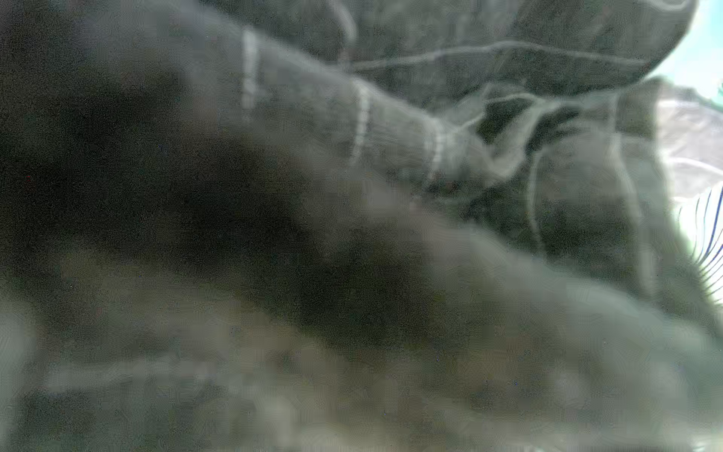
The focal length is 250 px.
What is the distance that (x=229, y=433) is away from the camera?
0.055 m

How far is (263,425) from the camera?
67 millimetres

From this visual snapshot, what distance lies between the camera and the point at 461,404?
0.200 feet
